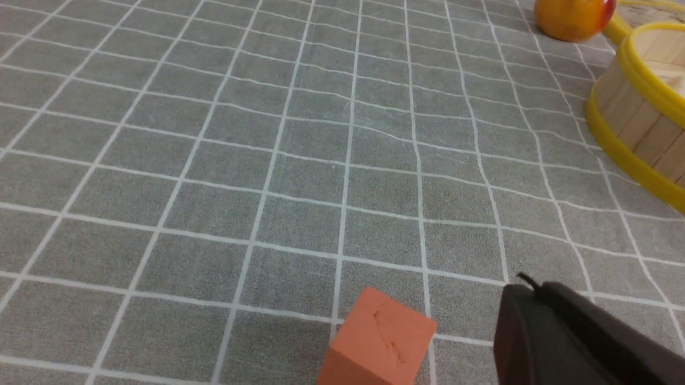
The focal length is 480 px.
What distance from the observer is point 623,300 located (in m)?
0.280

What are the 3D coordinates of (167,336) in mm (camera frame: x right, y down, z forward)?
(-77, 60, 209)

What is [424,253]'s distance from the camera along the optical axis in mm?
275

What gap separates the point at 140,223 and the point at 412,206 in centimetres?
15.6

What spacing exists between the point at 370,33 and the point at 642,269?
310mm

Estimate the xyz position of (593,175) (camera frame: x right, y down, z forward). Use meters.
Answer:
(0.186, -0.017, 0.366)

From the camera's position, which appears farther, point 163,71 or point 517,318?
point 163,71

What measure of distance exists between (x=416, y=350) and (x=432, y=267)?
8.2 centimetres

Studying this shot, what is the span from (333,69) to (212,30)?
10.8 cm

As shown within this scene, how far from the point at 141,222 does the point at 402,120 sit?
204 millimetres

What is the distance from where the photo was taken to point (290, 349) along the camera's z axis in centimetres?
21.6

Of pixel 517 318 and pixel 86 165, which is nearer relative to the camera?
pixel 517 318

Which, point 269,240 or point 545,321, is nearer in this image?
point 545,321

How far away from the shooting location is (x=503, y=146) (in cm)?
37.1

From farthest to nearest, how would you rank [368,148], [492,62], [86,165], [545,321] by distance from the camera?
[492,62] → [368,148] → [86,165] → [545,321]

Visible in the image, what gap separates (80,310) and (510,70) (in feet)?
1.364

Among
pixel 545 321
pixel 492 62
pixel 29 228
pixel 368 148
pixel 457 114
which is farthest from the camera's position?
pixel 492 62

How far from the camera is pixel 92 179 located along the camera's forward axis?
0.868ft

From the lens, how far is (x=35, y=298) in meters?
0.209

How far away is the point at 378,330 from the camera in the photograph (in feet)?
0.637

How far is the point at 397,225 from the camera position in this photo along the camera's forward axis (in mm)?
287

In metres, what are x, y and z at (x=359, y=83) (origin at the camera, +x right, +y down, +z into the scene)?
(0.011, -0.095, 0.397)

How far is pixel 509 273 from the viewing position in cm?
27.7
